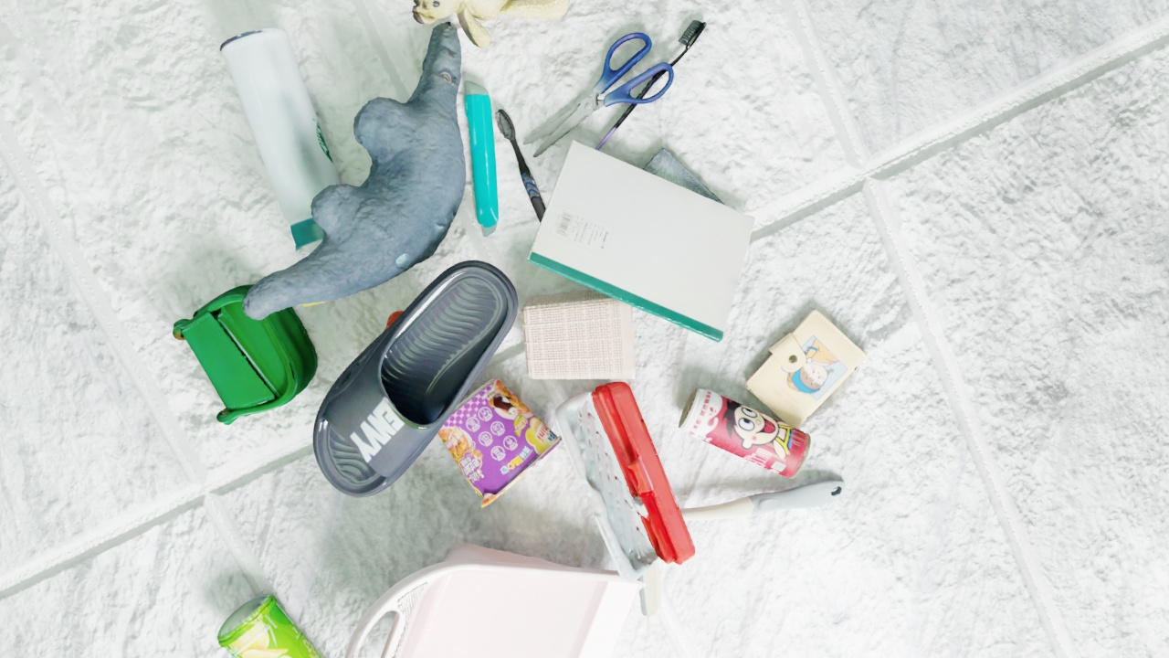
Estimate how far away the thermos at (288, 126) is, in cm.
84.6
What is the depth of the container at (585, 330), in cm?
87.0
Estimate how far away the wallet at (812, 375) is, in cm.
91.4
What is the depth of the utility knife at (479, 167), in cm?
87.7
